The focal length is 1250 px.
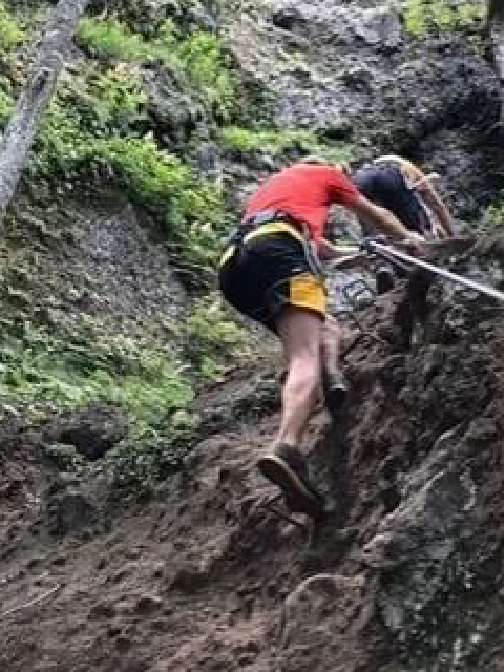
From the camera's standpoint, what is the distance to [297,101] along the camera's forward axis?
1779cm

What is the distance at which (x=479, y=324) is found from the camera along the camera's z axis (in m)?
5.70

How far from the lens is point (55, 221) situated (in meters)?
13.2

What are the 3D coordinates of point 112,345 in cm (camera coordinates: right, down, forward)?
(-137, 9, 1233)

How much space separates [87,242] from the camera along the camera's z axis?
13296 mm

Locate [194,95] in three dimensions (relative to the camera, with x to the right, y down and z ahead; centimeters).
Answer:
(-76, -317, 1646)

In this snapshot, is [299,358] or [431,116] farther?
[431,116]

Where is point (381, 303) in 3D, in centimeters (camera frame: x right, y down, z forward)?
(82, -21, 795)

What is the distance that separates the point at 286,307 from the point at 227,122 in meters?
11.0

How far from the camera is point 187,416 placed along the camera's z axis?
8545 mm

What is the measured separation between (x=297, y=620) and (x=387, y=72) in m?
14.0

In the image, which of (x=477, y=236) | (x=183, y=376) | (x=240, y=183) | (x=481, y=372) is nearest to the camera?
(x=481, y=372)

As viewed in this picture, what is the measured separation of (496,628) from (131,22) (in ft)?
46.2

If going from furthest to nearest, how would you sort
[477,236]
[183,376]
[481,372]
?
[183,376] → [477,236] → [481,372]

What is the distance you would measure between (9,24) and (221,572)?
385 inches

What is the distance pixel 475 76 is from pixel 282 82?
2770 millimetres

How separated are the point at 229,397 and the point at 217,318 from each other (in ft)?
15.8

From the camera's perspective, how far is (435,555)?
184 inches

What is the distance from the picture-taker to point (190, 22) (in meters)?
17.7

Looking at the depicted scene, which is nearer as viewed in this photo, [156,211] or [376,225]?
[376,225]

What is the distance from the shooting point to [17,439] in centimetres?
989

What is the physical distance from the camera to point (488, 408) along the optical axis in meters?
5.14
